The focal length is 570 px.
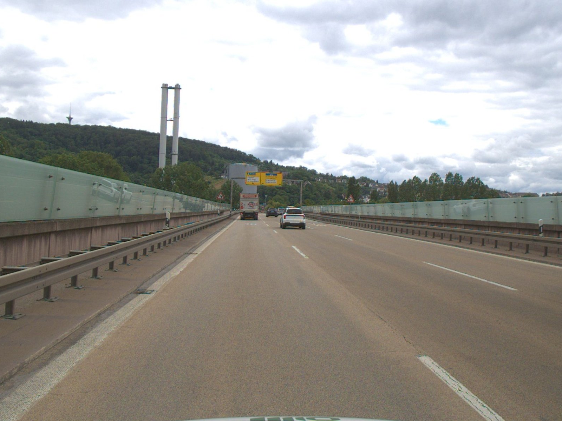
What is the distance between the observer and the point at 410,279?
43.3 feet

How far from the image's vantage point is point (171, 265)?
15152 mm

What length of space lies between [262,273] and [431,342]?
7484 mm

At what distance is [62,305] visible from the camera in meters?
8.19

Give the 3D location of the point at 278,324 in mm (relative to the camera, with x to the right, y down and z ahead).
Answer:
(-42, 1477, 7703)

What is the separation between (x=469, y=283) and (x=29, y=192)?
9072 mm

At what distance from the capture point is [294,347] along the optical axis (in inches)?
251

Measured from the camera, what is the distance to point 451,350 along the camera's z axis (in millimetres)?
6305

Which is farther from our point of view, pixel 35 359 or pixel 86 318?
pixel 86 318

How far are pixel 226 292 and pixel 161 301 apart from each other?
59.5 inches

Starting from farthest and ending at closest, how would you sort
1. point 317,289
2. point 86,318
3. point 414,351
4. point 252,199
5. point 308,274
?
point 252,199 > point 308,274 > point 317,289 > point 86,318 > point 414,351

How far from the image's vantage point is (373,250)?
22575 mm

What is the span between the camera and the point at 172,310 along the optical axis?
850 centimetres

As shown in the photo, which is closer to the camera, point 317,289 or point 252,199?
point 317,289

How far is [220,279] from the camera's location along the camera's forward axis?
12392 millimetres

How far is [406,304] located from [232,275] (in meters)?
4.97

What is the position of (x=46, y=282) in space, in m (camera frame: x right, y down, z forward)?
(-3.00, 0.88, 7.19)

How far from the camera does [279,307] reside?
902 centimetres

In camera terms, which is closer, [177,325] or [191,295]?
[177,325]

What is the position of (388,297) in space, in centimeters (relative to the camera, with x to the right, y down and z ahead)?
(194, 150, 1030)

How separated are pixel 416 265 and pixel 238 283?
22.8ft

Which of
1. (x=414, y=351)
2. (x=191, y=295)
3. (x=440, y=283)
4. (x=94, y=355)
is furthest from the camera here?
(x=440, y=283)

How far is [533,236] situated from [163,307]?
1564 centimetres
